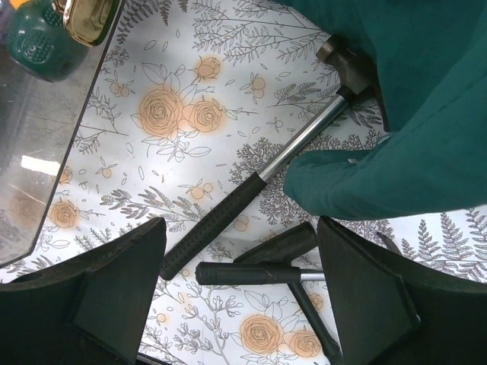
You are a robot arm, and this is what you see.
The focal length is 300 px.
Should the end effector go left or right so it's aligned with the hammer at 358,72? right
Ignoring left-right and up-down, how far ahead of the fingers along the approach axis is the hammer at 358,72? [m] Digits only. 0.120
